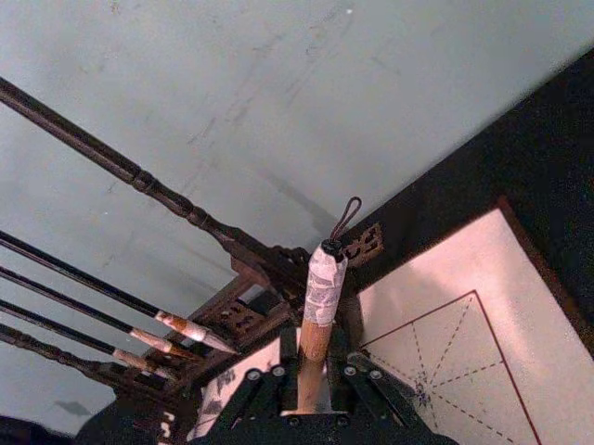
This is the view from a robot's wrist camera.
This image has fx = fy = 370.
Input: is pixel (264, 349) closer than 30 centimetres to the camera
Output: No
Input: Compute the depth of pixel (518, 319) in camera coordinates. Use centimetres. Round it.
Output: 21 centimetres, roughly.
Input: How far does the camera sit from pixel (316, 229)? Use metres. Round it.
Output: The camera is 0.41 metres from pixel (316, 229).
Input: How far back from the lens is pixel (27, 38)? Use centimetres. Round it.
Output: Looks like 29 centimetres.
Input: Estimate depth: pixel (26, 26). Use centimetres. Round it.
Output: Around 28 centimetres.
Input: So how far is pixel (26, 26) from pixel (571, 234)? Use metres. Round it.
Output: Just about 0.41 metres.
